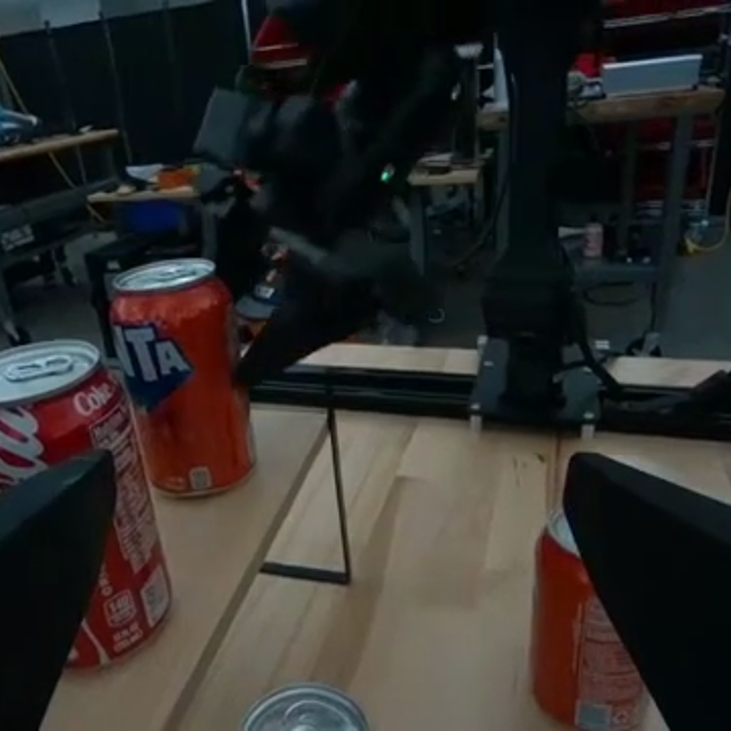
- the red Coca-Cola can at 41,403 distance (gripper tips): 6 in
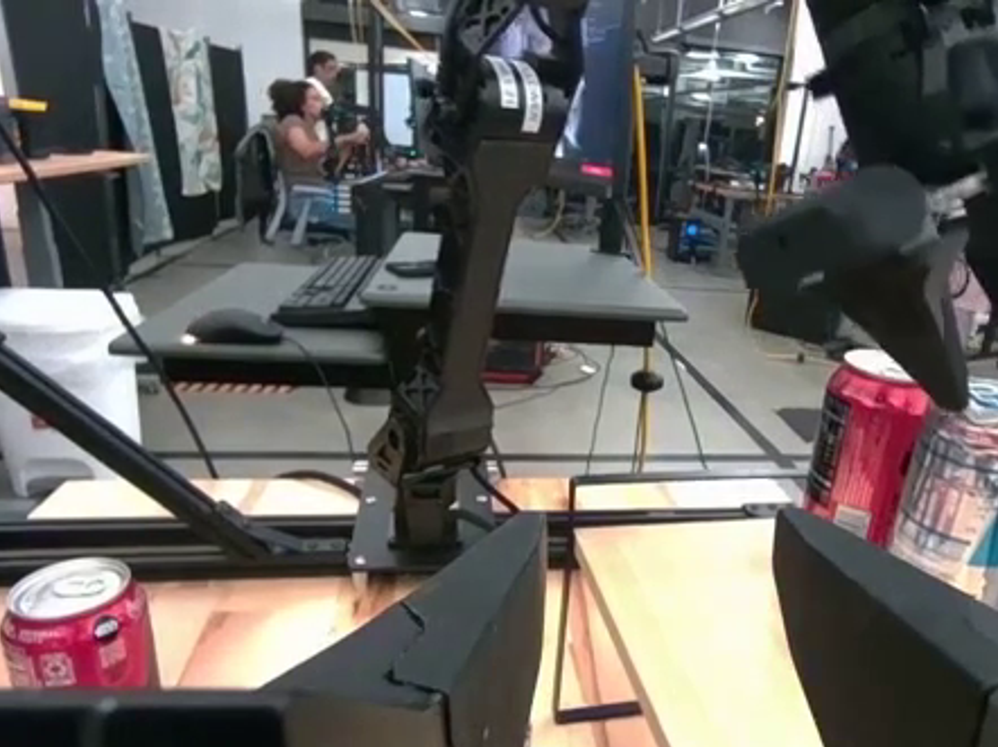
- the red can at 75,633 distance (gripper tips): 15 in
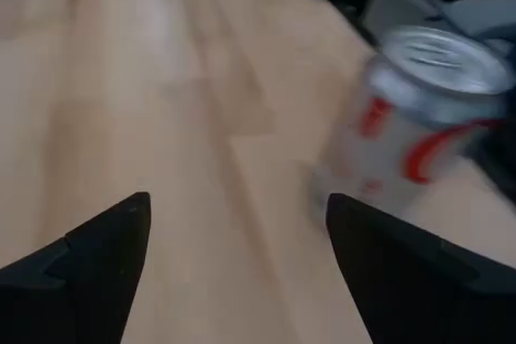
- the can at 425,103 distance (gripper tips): 4 in
